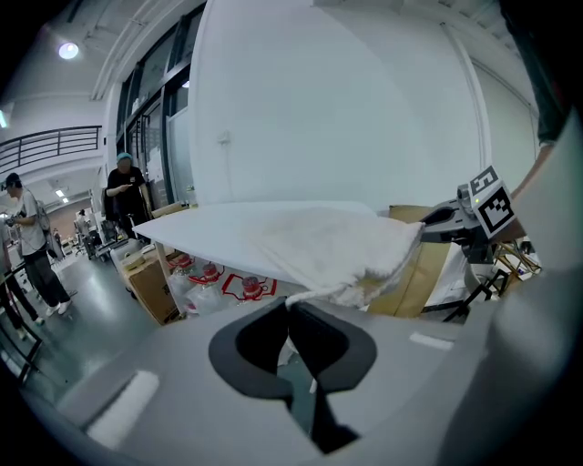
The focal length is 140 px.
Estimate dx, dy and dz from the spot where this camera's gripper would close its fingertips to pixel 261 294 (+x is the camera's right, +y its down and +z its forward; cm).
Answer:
(-11.1, 19.7, 39.0)

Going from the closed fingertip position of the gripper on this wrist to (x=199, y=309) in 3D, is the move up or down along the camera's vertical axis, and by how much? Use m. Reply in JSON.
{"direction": "down", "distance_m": 0.351}

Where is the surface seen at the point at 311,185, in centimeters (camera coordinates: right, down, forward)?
(14.6, -27.8, 82.7)

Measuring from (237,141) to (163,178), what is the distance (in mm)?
1696

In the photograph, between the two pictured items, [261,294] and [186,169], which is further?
[186,169]

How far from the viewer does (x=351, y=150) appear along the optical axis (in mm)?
704

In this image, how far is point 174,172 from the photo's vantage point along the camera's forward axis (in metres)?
1.581

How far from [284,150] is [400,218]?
82.3 cm

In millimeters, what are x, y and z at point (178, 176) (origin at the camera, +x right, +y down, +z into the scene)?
(-1574, -769, 1587)

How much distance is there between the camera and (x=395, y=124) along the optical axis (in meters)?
0.575

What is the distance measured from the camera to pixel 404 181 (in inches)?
26.39

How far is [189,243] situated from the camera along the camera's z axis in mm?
278

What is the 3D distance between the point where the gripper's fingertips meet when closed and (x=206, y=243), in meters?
0.245

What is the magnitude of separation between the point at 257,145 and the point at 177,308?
1336 mm

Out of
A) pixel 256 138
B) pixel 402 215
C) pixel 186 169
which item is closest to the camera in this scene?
pixel 402 215

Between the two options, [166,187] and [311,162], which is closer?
[311,162]

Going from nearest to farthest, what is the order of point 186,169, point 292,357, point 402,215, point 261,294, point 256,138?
point 261,294 → point 292,357 → point 402,215 → point 256,138 → point 186,169

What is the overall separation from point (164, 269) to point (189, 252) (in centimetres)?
83.3

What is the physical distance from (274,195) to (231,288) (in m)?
0.634

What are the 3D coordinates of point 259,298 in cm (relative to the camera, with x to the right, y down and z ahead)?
(-11.1, 26.0, 48.7)

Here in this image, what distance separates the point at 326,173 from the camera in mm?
783

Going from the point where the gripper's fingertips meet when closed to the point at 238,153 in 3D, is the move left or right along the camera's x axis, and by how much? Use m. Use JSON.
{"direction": "left", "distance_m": 0.368}

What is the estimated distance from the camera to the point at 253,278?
52.7 centimetres

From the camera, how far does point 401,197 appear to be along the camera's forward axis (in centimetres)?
70.2

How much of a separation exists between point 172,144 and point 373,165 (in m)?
2.448

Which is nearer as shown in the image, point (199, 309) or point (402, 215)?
point (199, 309)

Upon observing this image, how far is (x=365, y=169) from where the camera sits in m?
0.716
